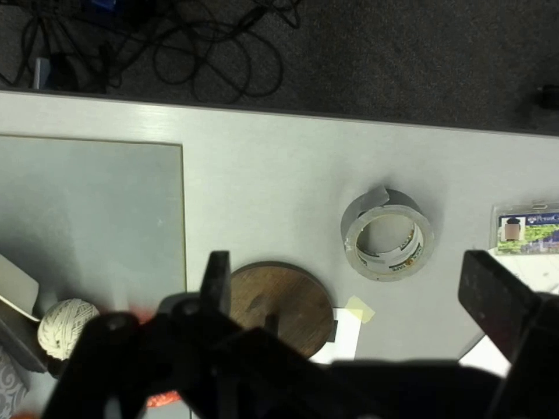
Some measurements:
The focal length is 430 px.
Q: Say the depth of the spot at x=121, y=46. Round it.
A: 123 cm
Q: What's the depth to the spot at x=305, y=295? Round it.
A: 58 cm
Q: Tell me the distance between the camera and the spot at x=511, y=43. Round it.
A: 118 cm
Q: Order the spot at x=460, y=260 and the spot at x=286, y=88 by distance to the camera: which is closest?
A: the spot at x=460, y=260
Q: I want to know how far the spot at x=405, y=226 is from the camera. Round it.
A: 54 cm
